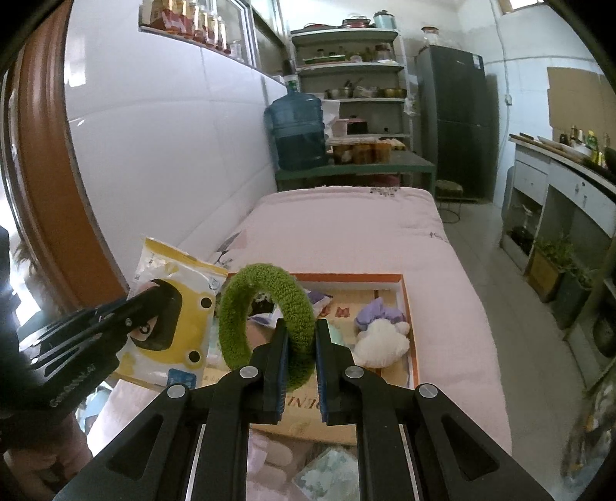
By what amount is the spot at pixel <352, 68> deeper than the spot at pixel <160, 129>?
a. 2170 mm
b. 686 mm
c. 386 mm
d. 1220 mm
d.
Tell me: the spot at pixel <286, 93> or the spot at pixel <295, 188>, which is nearer the camera?
a. the spot at pixel <286, 93>
b. the spot at pixel <295, 188>
b.
Depth of the spot at pixel <247, 393> from the viewer?
a. 72 mm
b. 48 mm
a.
How far away does the spot at pixel <304, 264> sit from the point where this was shot?
a. 279 mm
b. 433 mm
b.
depth of the spot at pixel <476, 363>
a. 438 mm
b. 214 mm
b.
Work out how far the spot at pixel <295, 188> is from the spot at pixel <476, 363>.
a. 792 mm
b. 549 mm
c. 1144 mm
d. 380 mm
c.
How far is the spot at pixel <247, 393> from the spot at pixel <286, 93>?
a. 3484 mm
b. 972 mm
c. 1840 mm
d. 6596 mm
c.
